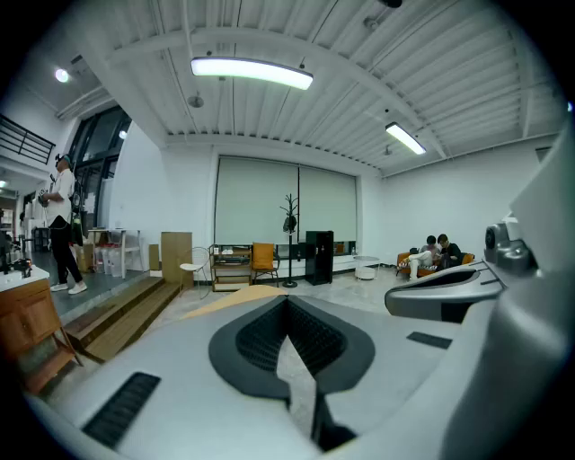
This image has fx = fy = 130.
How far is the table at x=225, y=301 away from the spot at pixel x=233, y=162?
roughly 2.654 meters

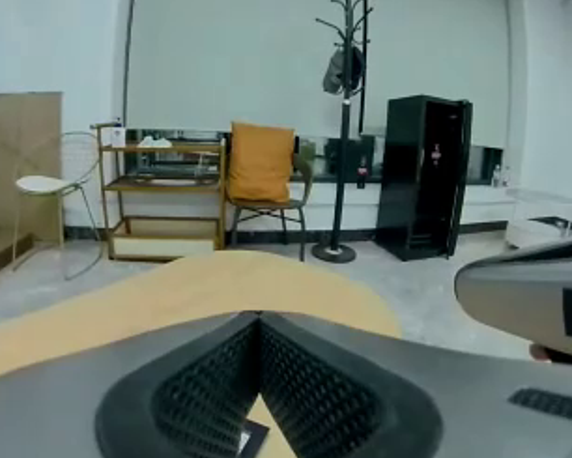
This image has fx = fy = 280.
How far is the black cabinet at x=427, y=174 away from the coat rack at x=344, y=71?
roughly 0.897 meters

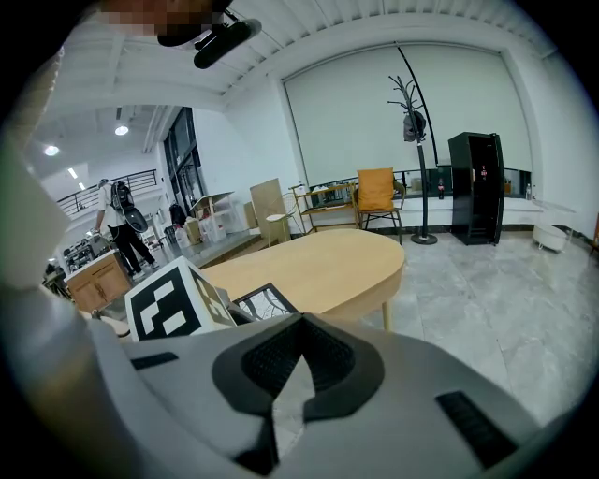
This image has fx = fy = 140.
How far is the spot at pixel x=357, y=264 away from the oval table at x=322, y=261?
roughly 0.116 meters

